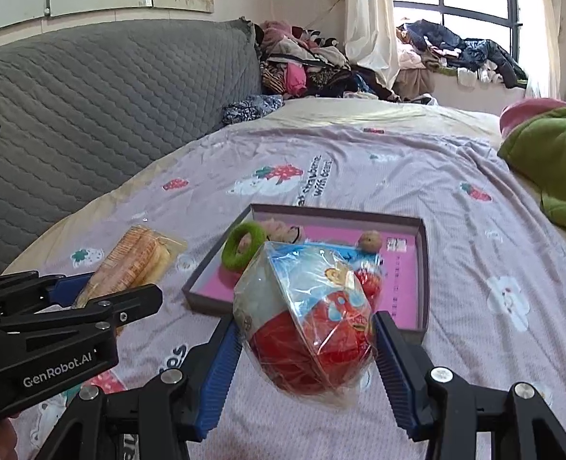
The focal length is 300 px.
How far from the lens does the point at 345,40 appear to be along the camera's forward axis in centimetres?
210.2

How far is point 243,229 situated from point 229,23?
69.54 inches

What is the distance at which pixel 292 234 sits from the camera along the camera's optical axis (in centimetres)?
42.1

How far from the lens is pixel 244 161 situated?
2.567 feet

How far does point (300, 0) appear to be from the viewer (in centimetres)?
212.4

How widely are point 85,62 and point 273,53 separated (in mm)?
1399

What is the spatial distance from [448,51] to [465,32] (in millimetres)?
648

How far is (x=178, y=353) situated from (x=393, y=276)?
291mm

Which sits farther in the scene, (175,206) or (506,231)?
(175,206)

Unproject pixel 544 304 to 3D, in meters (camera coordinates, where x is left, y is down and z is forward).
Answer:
(-0.347, 0.096, 0.269)

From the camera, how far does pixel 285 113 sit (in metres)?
1.361

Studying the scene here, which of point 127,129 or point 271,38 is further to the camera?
point 271,38

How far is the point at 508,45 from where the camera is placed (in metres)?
2.065

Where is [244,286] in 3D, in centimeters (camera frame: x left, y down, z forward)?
(1.5, 2.2, 11.2)

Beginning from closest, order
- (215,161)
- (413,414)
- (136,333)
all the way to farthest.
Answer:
(413,414), (136,333), (215,161)

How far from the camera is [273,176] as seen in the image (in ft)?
2.223

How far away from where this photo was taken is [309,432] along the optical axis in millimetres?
212
